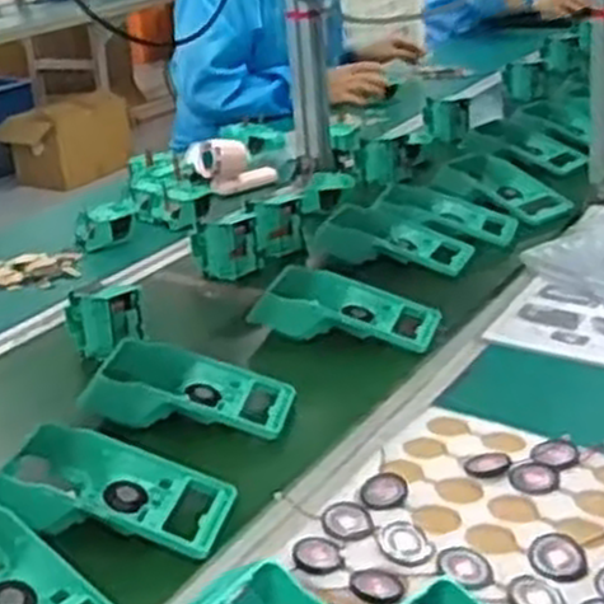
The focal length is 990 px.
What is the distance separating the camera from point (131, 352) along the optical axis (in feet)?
3.217

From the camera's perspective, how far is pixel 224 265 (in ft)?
4.088

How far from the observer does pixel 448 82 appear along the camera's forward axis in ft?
7.766

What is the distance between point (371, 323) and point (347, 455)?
23.9cm

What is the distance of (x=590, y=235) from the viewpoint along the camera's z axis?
1.208m

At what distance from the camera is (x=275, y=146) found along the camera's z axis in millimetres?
1752

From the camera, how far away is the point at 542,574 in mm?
691

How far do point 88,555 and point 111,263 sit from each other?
660mm

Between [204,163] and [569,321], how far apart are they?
704 millimetres

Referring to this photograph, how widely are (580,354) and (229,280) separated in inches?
17.43

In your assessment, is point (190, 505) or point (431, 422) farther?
point (431, 422)

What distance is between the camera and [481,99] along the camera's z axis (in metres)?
2.209

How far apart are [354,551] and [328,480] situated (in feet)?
0.298

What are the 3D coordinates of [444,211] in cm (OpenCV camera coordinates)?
(19.2, -12.5, 137.3)

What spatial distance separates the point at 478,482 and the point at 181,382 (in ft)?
1.010

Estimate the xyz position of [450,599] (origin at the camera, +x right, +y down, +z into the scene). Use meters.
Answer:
(0.087, 0.175, 0.623)

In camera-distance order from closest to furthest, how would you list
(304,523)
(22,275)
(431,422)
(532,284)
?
(304,523) < (431,422) < (532,284) < (22,275)

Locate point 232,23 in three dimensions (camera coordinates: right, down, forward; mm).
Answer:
(-143, -572, 1990)

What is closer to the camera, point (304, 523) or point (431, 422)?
point (304, 523)

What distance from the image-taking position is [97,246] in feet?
4.552

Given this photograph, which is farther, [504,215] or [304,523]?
[504,215]

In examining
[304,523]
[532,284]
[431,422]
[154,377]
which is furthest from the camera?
[532,284]

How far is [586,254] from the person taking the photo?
1161 mm
